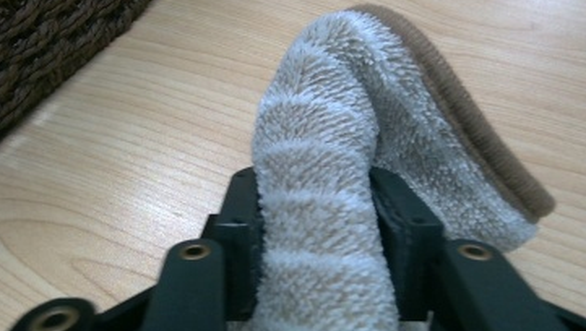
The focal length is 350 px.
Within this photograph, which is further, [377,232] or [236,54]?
[236,54]

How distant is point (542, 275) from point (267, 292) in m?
0.13

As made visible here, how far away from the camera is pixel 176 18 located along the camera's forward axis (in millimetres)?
213

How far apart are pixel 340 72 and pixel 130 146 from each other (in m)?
0.12

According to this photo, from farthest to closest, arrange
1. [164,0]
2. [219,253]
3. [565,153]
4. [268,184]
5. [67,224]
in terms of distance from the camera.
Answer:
[164,0] → [565,153] → [67,224] → [268,184] → [219,253]

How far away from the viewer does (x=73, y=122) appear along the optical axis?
0.564ft

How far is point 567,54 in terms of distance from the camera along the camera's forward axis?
0.687 feet

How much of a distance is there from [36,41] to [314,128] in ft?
0.51

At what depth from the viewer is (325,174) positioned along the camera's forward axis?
0.08m

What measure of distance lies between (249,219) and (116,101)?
0.14 metres

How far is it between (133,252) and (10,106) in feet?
0.31

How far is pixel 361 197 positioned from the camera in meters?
0.08

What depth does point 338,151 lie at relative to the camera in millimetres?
84

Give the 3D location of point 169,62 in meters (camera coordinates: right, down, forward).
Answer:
(-0.069, -0.057, 0.195)

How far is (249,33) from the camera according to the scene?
0.686 feet

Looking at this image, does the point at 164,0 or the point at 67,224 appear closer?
the point at 67,224

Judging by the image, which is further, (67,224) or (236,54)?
(236,54)

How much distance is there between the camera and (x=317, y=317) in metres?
0.07

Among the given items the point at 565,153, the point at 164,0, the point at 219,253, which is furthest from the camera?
the point at 164,0

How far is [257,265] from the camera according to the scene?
0.08 m

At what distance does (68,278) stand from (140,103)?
3.52 inches

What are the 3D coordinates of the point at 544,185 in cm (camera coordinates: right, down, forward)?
(11.5, 0.9, 16.5)

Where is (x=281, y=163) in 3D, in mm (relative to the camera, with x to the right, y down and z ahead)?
(-3, -1, 88)
